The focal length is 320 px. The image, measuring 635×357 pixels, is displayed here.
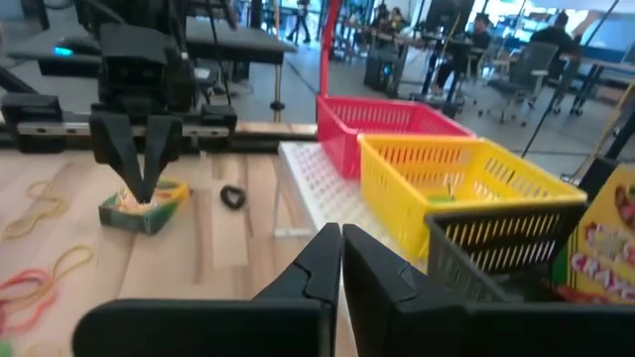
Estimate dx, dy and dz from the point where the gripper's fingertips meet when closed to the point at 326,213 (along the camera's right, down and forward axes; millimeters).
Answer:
(0, 10, 163)

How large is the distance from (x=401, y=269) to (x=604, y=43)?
5.513 metres

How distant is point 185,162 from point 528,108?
4.993 metres

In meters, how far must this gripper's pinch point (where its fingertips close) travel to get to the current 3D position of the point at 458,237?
0.132

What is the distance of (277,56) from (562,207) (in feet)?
3.373

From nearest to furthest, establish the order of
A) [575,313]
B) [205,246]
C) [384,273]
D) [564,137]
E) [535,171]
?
[575,313] → [384,273] → [535,171] → [205,246] → [564,137]

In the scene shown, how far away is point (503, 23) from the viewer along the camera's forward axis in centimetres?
432.9

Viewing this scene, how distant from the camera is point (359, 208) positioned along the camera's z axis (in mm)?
288

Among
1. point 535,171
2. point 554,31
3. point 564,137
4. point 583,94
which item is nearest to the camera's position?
point 535,171

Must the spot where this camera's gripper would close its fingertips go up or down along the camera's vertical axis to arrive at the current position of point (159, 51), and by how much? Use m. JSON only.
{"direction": "up", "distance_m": 0.129}

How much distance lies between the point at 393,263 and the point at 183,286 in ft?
1.098

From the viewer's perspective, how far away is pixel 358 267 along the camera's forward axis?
0.078 m

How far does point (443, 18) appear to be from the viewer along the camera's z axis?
3.911m

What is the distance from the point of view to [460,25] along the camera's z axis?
3.847 m

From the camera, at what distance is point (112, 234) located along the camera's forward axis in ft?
1.320

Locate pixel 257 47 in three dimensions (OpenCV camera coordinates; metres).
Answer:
(-0.189, -0.441, 1.060)

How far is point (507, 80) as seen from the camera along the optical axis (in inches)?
167.52

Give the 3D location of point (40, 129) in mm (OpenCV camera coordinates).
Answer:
(-234, -43, 271)

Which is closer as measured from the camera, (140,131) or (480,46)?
(140,131)

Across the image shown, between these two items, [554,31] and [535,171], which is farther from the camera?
[554,31]

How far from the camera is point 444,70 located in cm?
412.3

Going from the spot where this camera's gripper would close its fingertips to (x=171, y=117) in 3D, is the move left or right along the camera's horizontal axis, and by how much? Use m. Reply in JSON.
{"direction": "left", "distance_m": 0.142}

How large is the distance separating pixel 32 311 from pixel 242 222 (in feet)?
0.782

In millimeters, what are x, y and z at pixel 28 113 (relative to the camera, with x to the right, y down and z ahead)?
(-235, -55, 261)

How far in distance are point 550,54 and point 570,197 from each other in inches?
191.55

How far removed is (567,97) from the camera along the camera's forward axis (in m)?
4.407
